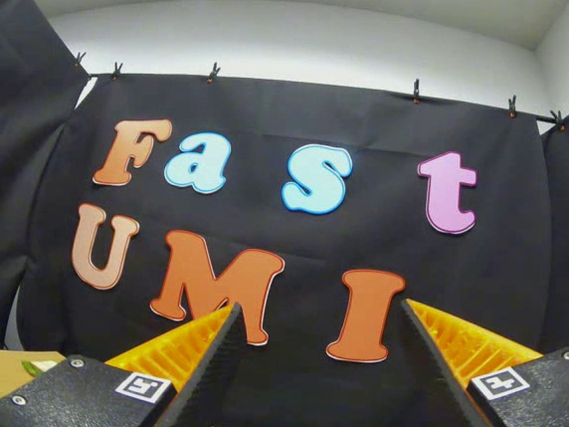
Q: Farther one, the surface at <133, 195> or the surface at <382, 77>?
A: surface at <382, 77>
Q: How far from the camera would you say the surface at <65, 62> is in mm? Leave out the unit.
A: 1082
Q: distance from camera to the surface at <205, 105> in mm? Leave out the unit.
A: 1069
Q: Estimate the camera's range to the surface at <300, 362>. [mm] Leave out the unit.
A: 752
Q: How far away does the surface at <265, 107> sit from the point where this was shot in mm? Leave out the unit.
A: 1008
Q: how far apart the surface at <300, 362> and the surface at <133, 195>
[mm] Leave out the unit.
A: 734
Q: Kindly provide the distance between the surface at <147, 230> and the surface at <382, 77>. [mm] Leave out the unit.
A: 1536
